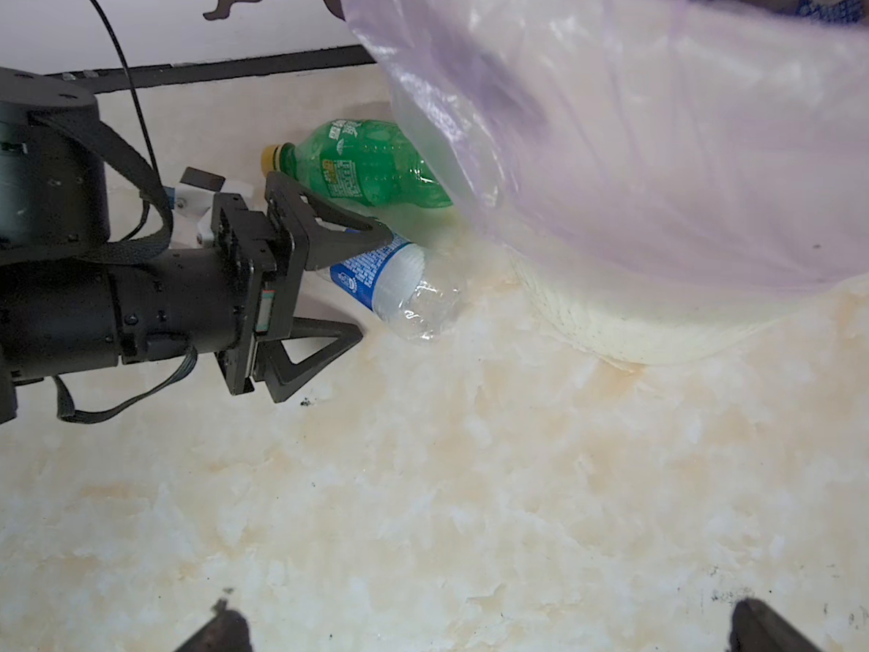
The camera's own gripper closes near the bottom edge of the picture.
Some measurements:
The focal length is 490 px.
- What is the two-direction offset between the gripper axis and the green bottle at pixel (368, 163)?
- left 8.4 cm and up 3.8 cm
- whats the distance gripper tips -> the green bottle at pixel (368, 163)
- around 33.5 cm
